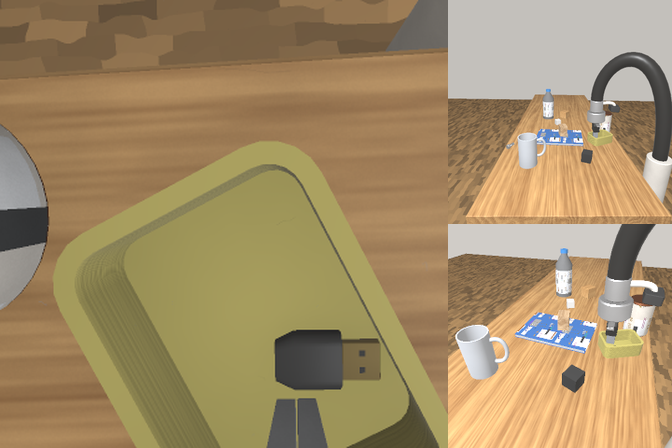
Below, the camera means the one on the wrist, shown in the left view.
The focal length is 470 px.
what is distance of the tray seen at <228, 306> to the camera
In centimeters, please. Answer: Its depth is about 15.6 centimeters.
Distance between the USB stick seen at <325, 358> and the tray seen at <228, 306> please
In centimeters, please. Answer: I get 3.5 centimeters.
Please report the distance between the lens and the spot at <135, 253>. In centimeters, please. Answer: Maybe 15.9 centimeters.
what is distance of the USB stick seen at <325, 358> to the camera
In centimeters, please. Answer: 14.4 centimeters from the camera.
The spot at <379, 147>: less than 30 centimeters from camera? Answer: Yes
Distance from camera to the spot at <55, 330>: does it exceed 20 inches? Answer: No
